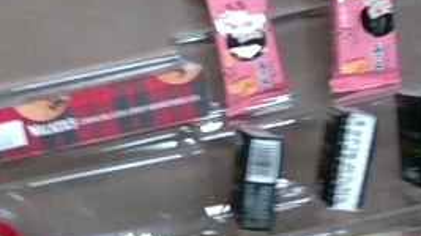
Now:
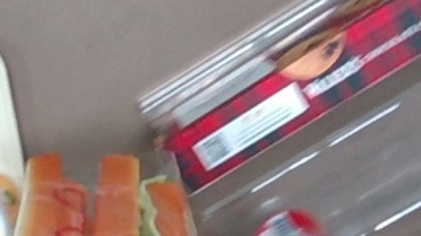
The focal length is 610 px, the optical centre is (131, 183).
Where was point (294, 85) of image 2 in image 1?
[20, 121]
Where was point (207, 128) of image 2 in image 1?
out of view
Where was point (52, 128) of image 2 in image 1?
out of view
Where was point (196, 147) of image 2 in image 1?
out of view
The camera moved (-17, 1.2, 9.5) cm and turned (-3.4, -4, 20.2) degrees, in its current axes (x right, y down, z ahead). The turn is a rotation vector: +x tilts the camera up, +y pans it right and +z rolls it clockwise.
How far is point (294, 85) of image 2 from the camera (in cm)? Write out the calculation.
Same point in image 1: (20, 121)
Lens distortion: small
With the camera's turn undone = (20, 121) rotated by (3.4, 4, -20.2) degrees = (41, 120)
Parallax in x = 41 - 294 = -253 px
Pixels from centre = 41 - 131 = -90 px
Depth = (focal length * move right - pixels from centre * move ahead) / parallax = (610 * (-17) - (-90) * 9.5) / (-253) = (-10370 - (-855)) / (-253) = -9515 / (-253) = 37.6 cm
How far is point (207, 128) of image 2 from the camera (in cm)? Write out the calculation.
Same point in image 1: out of view, so can't triangulate
Depth ≈ 38.2 cm
